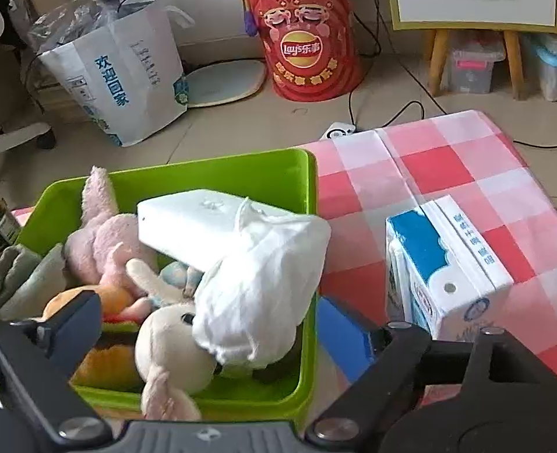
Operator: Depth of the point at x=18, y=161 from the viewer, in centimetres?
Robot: 118.9
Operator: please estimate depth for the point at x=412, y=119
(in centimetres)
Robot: 90.8
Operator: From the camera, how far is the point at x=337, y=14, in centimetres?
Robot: 91.7
